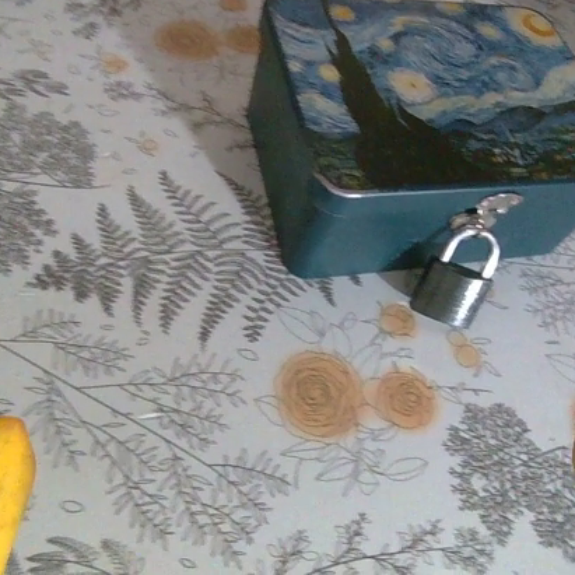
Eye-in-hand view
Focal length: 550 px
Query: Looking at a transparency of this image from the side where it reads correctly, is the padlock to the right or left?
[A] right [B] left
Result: [A] right
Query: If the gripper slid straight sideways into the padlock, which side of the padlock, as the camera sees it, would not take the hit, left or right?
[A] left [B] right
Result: [B] right
